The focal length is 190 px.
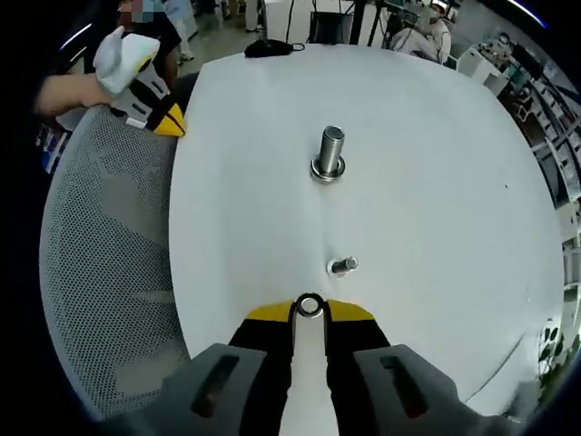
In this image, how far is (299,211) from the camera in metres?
0.201

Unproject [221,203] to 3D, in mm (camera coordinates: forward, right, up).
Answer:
(203, -89, 17)

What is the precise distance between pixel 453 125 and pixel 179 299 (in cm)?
54.0

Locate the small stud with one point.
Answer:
[342,266]

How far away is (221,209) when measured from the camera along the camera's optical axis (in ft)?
0.659

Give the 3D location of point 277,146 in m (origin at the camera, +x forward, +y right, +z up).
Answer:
(0.229, -0.029, 0.090)

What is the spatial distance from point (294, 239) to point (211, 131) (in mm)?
201

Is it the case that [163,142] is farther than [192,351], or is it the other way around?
[163,142]

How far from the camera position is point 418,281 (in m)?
0.177

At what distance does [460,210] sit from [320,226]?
21.3 centimetres

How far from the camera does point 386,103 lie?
0.882ft

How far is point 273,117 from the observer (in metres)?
0.247

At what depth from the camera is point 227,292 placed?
0.173 m

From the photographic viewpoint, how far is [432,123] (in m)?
0.262

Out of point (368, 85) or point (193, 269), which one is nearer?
point (193, 269)

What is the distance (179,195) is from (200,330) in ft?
0.531

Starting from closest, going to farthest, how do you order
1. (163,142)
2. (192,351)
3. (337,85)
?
(192,351)
(163,142)
(337,85)

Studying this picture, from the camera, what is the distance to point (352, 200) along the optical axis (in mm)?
206
